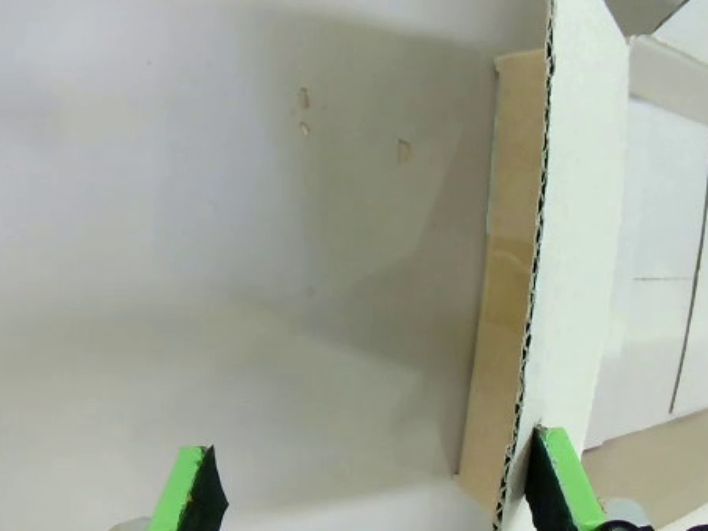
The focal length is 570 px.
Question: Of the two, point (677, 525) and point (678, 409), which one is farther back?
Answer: Probably point (678, 409).

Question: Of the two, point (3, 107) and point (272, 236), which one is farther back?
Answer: Probably point (272, 236).

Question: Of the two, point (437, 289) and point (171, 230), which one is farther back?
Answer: Probably point (437, 289).

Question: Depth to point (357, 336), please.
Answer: About 29.4 centimeters.

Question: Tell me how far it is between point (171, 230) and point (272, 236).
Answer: About 4.8 centimeters.

